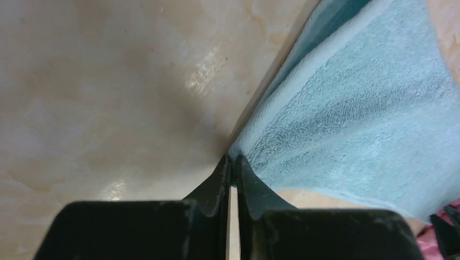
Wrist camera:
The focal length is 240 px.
my fingertips and the light blue towel near (349, 136), less than 60 millimetres apart? Write 1 for yes and 0 for no.
0
